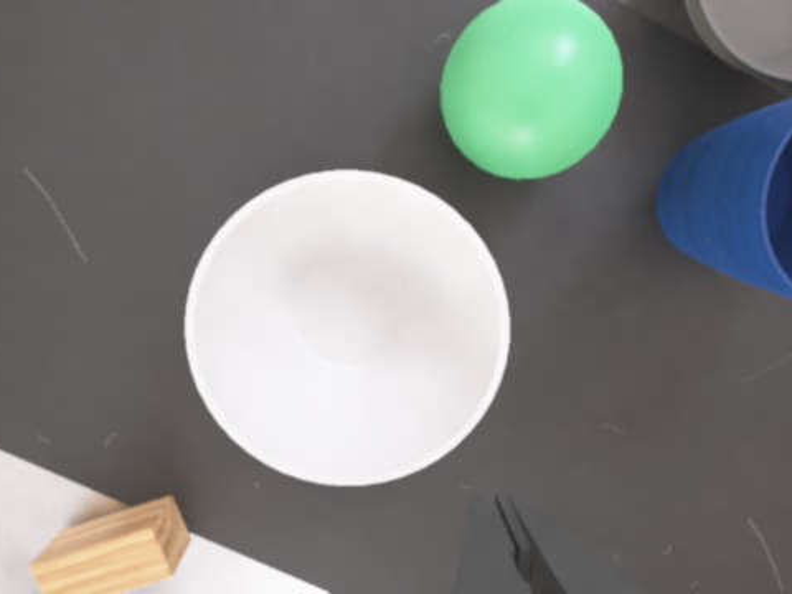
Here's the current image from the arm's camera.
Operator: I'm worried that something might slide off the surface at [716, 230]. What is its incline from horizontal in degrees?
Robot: 85
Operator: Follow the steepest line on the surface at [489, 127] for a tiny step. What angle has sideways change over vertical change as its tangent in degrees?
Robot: 40
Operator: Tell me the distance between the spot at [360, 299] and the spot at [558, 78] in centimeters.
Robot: 10.7
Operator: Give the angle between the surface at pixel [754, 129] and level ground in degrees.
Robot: 86
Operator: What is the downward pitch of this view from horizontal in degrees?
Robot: 79
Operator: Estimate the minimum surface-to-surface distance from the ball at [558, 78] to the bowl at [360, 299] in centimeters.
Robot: 2.0
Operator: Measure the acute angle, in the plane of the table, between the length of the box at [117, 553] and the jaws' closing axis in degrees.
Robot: 18
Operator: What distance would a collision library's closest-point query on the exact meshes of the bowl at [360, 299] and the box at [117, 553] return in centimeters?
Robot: 6.1
